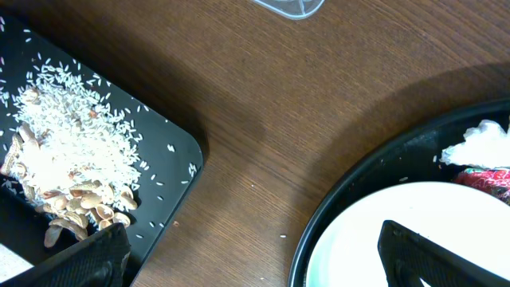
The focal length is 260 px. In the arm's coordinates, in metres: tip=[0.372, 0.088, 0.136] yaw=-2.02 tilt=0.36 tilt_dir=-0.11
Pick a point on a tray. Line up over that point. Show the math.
Tray: at (27, 50)
Going straight down, the gripper lands at: (274, 162)
Gap right in the picture ≈ -0.236 m
Gap up in the picture ≈ 0.103 m
Picture right, in the arm's axes = (cos(yaw), sin(yaw)) = (cos(-2.02), sin(-2.02)) = (-0.434, -0.901)
Picture up, in the arm's axes = (-sin(yaw), cos(yaw)) = (0.901, -0.434)
Move = gap right * picture right + gap up * picture up = -0.236 * (-0.434, -0.901) + 0.103 * (0.901, -0.434) = (0.195, 0.168) m
Target = tip + move = (0.372, 0.088) + (0.195, 0.168) = (0.567, 0.256) m
Distance to move = sqrt(0.195^2 + 0.168^2) = 0.257 m
Lined up before the move (within 0.02 m)? 0.257 >= 0.02, so no
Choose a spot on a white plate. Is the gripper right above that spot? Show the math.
White plate: at (450, 212)
Going straight down, the gripper lands at: (274, 162)
Gap right in the picture ≈ 0.148 m
Gap up in the picture ≈ -0.036 m
Picture right, in the arm's axes = (cos(yaw), sin(yaw)) = (cos(-2.02), sin(-2.02)) = (-0.434, -0.901)
Picture up, in the arm's axes = (-sin(yaw), cos(yaw)) = (0.901, -0.434)
Move = gap right * picture right + gap up * picture up = 0.148 * (-0.434, -0.901) + (-0.036) * (0.901, -0.434) = (-0.097, -0.118) m
Target = tip + move = (0.372, 0.088) + (-0.097, -0.118) = (0.275, -0.030) m
Distance to move = sqrt((-0.097)^2 + (-0.118)^2) = 0.153 m
Lined up (within 0.02 m)? 0.153 >= 0.02, so no
